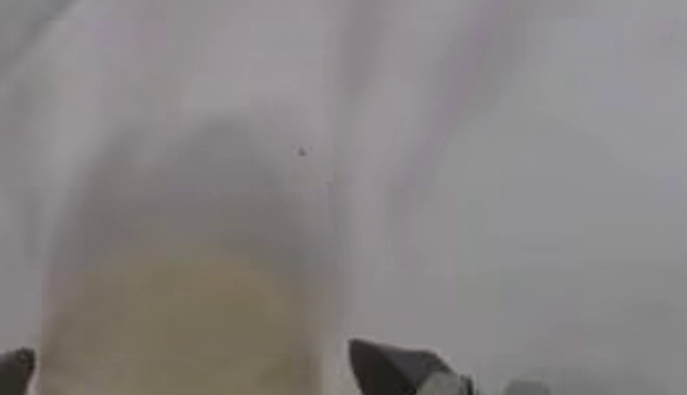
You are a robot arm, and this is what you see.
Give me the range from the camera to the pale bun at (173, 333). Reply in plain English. Measured from the camera, the pale bun at (173, 333) is 25.1 centimeters away.
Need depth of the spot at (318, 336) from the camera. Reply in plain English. The spot at (318, 336) has a depth from the camera of 26.1 centimeters.
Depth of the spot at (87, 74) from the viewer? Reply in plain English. The image puts the spot at (87, 74) at a depth of 23.2 centimeters.
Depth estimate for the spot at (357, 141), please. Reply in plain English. Seen from the camera, the spot at (357, 141) lies at a depth of 26.2 centimeters.
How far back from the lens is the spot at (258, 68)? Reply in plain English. From the lens, the spot at (258, 68) is about 25.0 centimeters away.
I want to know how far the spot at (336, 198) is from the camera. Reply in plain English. Seen from the camera, the spot at (336, 198) lies at a depth of 26.2 centimeters.
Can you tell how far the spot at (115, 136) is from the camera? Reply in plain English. In this image, the depth of the spot at (115, 136) is roughly 23.9 centimeters.
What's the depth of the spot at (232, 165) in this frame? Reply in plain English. The spot at (232, 165) has a depth from the camera of 25.3 centimeters.
